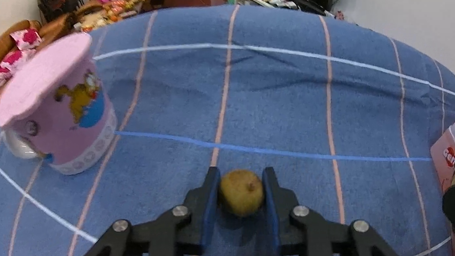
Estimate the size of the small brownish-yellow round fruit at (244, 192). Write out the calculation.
Real size ~ 2.3 cm
Edge pixels: (220, 196), (263, 189)
Size in pixels = sqrt((263 - 220)**2 + (196 - 189)**2) = 44 px
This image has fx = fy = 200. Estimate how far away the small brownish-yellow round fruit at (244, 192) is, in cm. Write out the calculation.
Distance = focal length * real size / size in pixels = 200 * 2.3 / 44 = 10.5 cm
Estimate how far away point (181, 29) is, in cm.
17.4
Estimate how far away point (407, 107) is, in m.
0.157
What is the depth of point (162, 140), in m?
0.147
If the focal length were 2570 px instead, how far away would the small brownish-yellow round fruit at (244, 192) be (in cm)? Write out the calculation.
Distance = focal length * real size / size in pixels = 2570 * 2.3 / 44 = 134.3 cm
